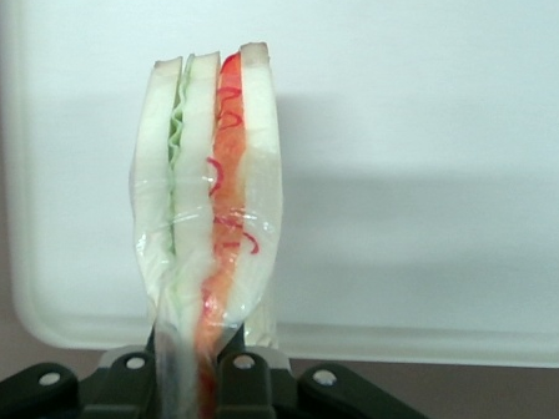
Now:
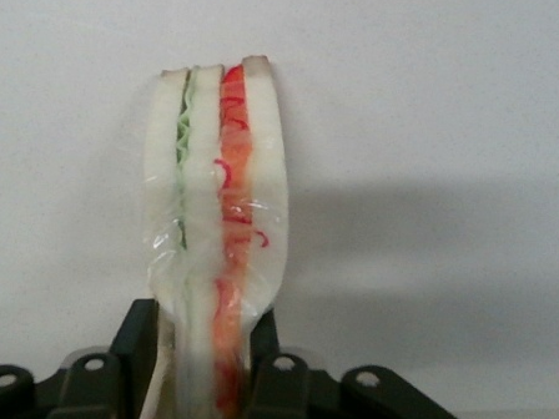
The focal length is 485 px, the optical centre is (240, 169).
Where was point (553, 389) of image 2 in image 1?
[546, 321]
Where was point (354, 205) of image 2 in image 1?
[415, 176]
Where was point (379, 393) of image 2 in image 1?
on the gripper
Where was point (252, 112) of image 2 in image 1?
moved
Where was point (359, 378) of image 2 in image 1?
on the gripper
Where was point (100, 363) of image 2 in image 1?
on the gripper
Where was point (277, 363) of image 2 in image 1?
on the gripper
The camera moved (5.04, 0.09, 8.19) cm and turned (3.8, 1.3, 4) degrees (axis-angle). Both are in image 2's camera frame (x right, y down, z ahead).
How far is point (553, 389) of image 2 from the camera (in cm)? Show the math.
Same point in image 1: (546, 321)
Lens distortion: small
Corrected for the turn = (546, 321) rotated by (-3.8, -1.3, -4) degrees = (548, 333)
Parallax in y = 333 - 389 = -56 px
Pixels from centre = 333 - 169 = 164 px
Depth = (focal length * move down - pixels from centre * move ahead) / parallax = (485 * 0.09 - 164 * 8.19) / (-56) = (43.65 - 1343.16) / (-56) = -1299.51 / (-56) = 23.2 cm
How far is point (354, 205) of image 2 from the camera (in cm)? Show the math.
Same point in image 1: (415, 176)
Lens distortion: small
Corrected for the turn = (415, 176) rotated by (-3.8, -1.3, -4) degrees = (404, 196)
Parallax in x = 404 - 354 = 50 px
Pixels from centre = 404 - 240 = 164 px
Depth = (focal length * move right - pixels from centre * move ahead) / parallax = (485 * 5.04 - 164 * 8.19) / 50 = (2444.4 - 1343.16) / 50 = 1101.24 / 50 = 22.0 cm
